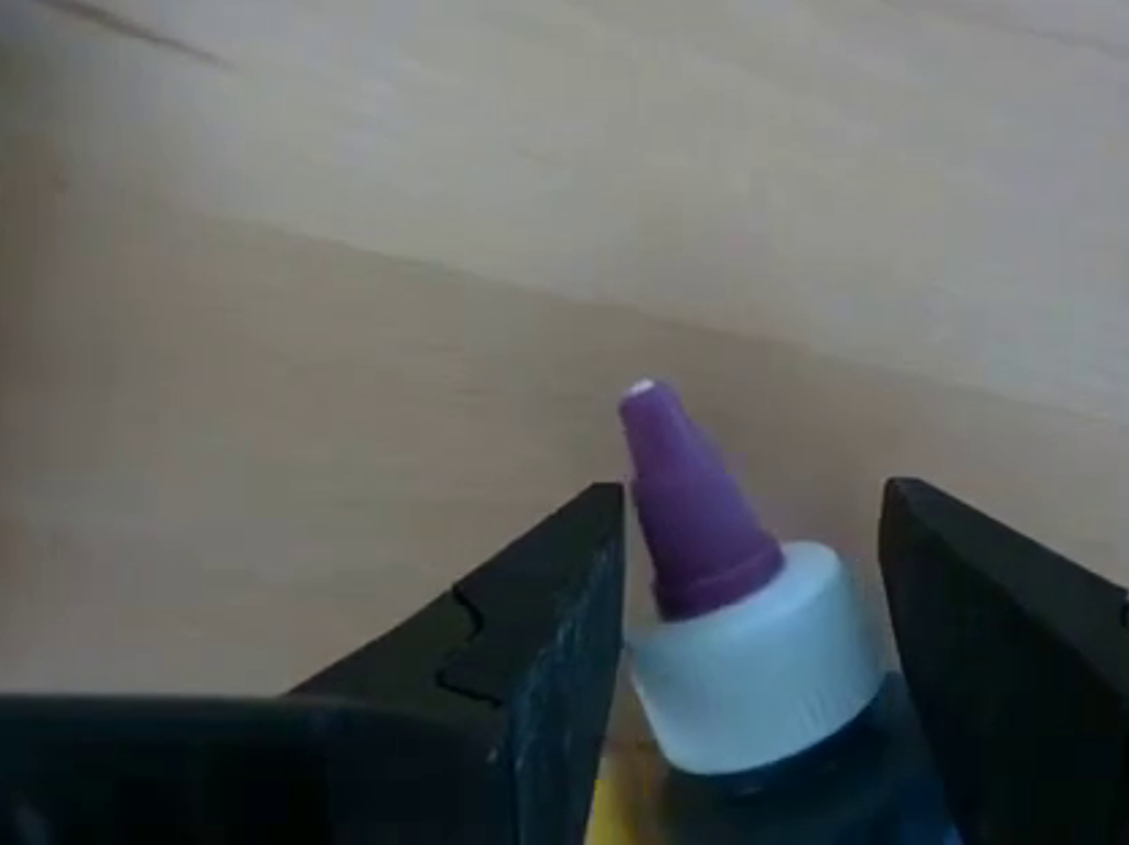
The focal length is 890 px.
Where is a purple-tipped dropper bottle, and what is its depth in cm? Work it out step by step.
Pixel: (756, 666)
Endpoints: (662, 384), (787, 759)
Size in the image = √((787 - 662)² + (759 - 384)²) = 395 px
Physical size ≈ 4.5 cm
Depth = focal length × physical size / size in the image = 890 × 4.5 / 395 = 10.1 cm
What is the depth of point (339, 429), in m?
0.121
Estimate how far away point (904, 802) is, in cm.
9.6
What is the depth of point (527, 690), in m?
0.062
